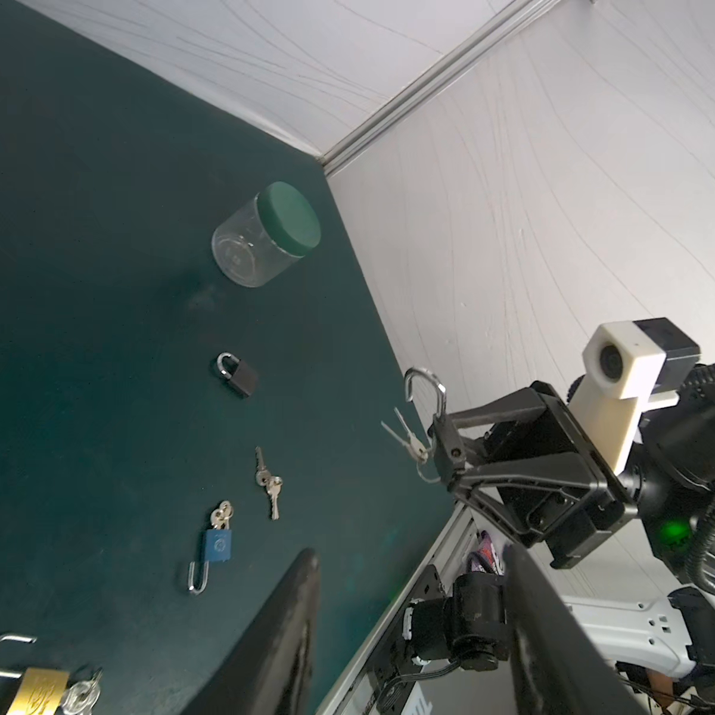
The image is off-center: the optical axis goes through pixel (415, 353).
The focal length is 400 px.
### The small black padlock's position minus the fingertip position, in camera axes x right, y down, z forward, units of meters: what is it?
(-0.188, -0.016, 0.353)

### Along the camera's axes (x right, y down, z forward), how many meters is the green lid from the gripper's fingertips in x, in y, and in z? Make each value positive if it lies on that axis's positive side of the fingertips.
(-0.138, -0.188, 0.366)

